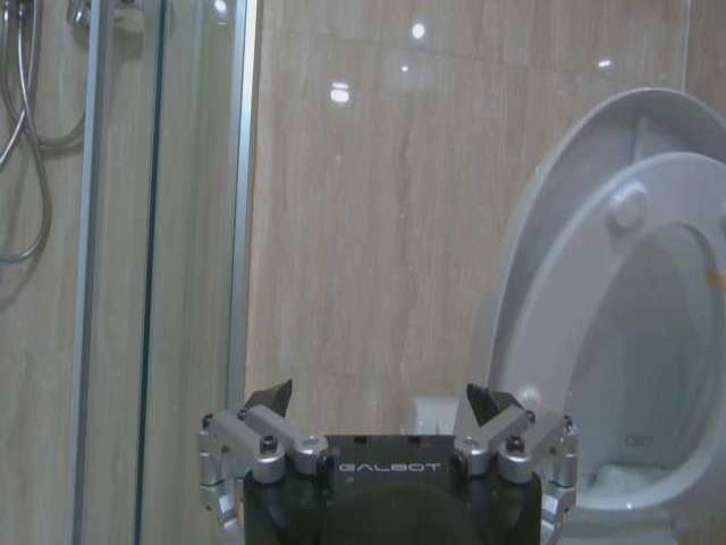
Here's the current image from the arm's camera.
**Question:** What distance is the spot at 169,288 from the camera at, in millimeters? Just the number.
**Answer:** 502

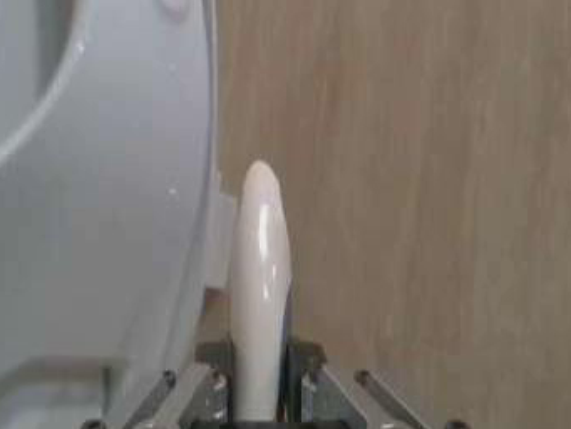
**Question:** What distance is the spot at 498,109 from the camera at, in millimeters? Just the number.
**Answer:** 525

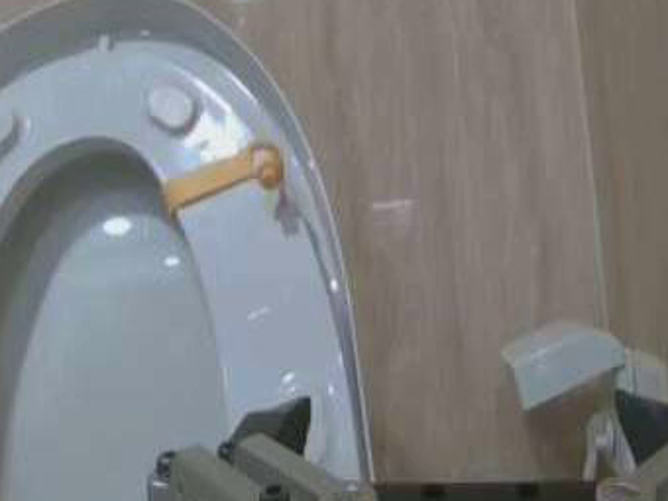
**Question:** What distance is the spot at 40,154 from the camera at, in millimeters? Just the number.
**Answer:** 500

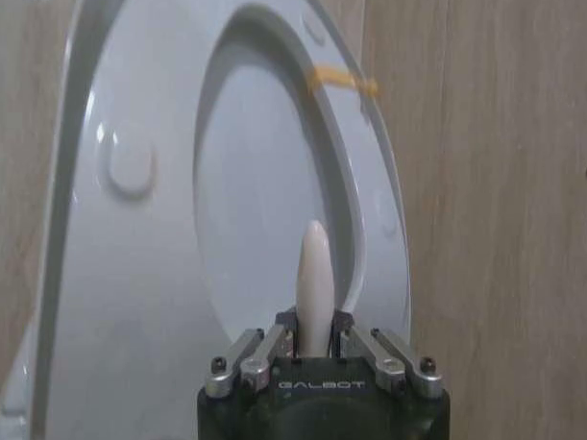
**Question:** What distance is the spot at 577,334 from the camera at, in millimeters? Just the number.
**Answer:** 494

